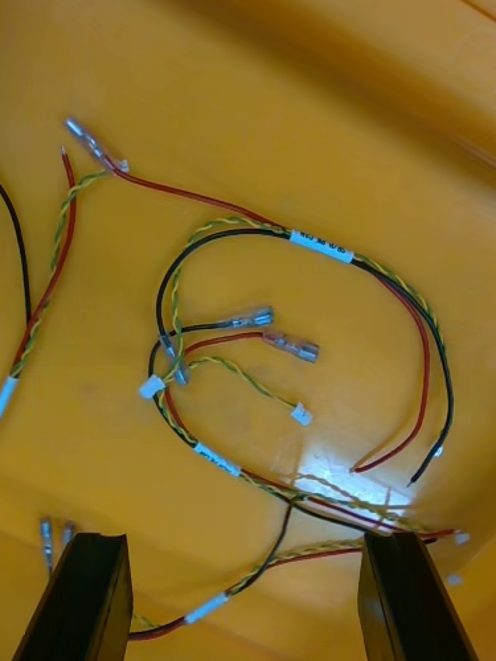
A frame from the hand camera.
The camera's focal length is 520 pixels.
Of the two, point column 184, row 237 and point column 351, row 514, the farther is point column 351, row 514.
